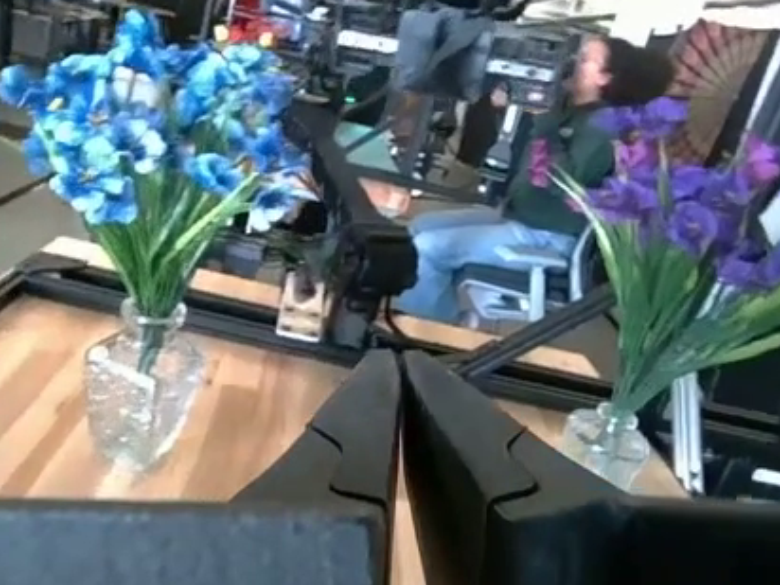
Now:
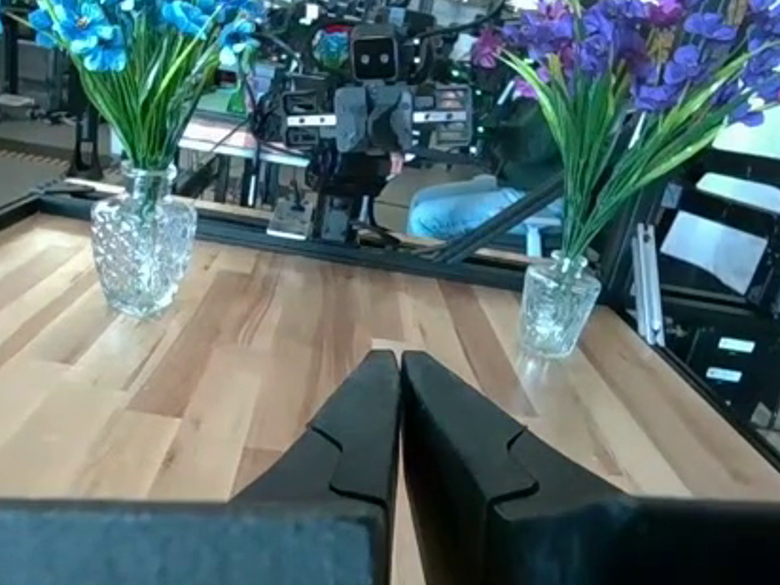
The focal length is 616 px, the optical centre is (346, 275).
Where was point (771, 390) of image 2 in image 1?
out of view
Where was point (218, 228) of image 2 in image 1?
[220, 322]
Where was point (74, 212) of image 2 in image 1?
[64, 297]
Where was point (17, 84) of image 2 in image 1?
[11, 58]
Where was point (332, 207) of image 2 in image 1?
[349, 309]
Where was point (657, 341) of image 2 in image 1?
[695, 486]
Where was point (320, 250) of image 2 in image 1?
[334, 354]
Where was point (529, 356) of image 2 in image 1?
hidden
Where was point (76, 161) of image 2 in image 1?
hidden
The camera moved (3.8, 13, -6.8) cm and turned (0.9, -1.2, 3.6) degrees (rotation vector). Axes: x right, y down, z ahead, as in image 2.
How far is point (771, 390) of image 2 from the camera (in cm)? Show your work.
In image 1: out of view, so can't triangulate
Depth by eye ≈ 79.9 cm
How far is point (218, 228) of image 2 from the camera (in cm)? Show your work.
In image 1: (220, 322)
Lens distortion: small
Without the rotation = (220, 322) rotated by (-0.9, 1.2, -3.6) degrees = (237, 339)
Disparity in y = 339 - 228 = 111 px
Pixels from centre = 339 - 275 = 64 px
Depth = (focal length × move down - pixels from centre × move ahead) / disparity = (616 × 13 - 64 × (-6.8)) / 111 = (8008 - (-435.2)) / 111 = 8443.2 / 111 = 76.1 cm
